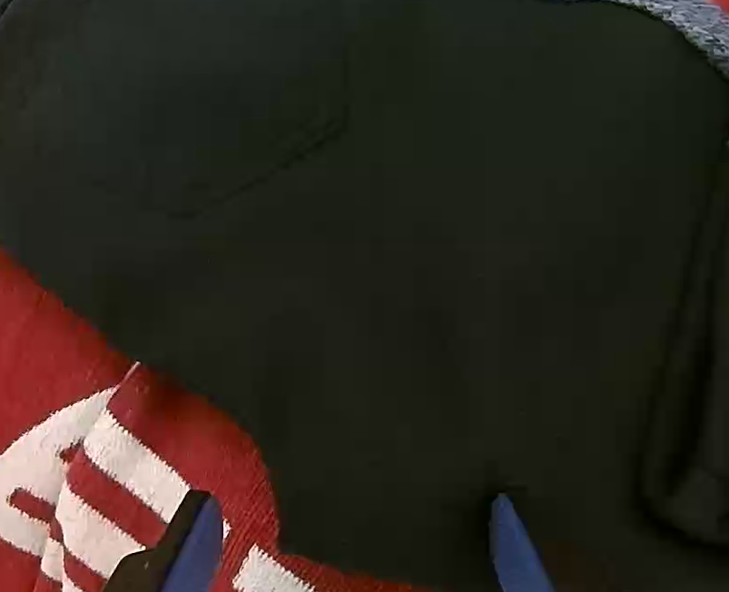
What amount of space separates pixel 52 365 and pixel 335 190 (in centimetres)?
11.7

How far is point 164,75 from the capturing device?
0.17 m

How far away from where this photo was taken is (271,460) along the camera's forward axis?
0.15 m

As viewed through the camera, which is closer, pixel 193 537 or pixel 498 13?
pixel 193 537

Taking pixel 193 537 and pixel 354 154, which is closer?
pixel 193 537

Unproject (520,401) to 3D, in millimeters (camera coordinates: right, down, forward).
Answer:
(40, 26, 137)

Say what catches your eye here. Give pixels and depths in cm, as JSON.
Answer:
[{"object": "black pants", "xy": [368, 214], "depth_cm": 15.6}]

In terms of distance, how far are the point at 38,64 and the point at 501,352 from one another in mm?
197

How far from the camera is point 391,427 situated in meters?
0.14

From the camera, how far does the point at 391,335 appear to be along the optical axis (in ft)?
0.48

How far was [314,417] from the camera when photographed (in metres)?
0.15

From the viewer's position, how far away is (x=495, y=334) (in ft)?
0.47

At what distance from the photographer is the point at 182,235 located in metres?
0.16

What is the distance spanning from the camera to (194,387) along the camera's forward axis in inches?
6.19

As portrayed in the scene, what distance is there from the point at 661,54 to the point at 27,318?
23.7 cm

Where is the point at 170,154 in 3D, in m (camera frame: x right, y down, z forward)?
(-0.061, -0.046, 0.168)

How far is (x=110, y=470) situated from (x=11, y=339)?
0.235 feet
